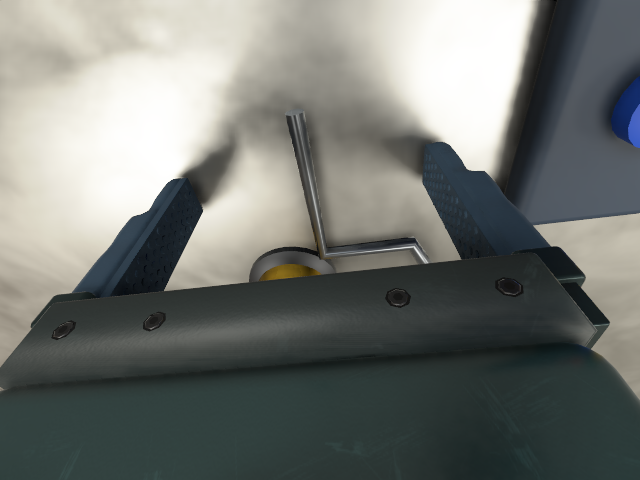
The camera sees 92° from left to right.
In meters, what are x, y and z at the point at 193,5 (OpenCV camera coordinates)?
(-0.044, -0.081, 0.107)

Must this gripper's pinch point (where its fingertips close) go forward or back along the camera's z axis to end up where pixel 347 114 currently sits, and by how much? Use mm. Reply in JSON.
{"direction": "back", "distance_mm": 18}

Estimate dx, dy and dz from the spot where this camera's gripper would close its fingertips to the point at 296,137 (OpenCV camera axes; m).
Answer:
(-0.003, -0.014, -0.020)

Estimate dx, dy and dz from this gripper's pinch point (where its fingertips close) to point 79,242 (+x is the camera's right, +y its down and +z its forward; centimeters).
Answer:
(-13.1, 3.1, 2.7)

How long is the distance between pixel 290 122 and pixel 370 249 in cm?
8.1

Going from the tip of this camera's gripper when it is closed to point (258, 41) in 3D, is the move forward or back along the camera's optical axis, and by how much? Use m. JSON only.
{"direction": "back", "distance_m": 0.035}

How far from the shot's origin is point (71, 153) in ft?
0.467

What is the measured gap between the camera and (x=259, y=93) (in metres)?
0.126

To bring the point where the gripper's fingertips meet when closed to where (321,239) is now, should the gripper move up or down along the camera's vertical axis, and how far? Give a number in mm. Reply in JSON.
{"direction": "down", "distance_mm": 29}

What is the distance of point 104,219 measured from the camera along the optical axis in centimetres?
16.7

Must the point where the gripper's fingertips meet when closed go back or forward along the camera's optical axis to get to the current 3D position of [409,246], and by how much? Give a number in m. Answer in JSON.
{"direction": "forward", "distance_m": 0.020}

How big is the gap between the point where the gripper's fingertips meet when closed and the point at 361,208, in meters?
0.034

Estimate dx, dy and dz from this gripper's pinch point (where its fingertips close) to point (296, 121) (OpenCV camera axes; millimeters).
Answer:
(-3, -19, -24)

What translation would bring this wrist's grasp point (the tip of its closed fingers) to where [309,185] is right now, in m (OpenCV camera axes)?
(0.002, 0.004, -0.005)

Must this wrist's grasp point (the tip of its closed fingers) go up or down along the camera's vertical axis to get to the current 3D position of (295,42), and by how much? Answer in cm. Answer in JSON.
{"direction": "up", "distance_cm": 4.4}

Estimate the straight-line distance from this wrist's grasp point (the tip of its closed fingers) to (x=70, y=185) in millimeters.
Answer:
117

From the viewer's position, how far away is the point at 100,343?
63 millimetres

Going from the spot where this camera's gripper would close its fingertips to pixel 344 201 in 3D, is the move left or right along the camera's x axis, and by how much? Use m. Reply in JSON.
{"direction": "right", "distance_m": 0.019}
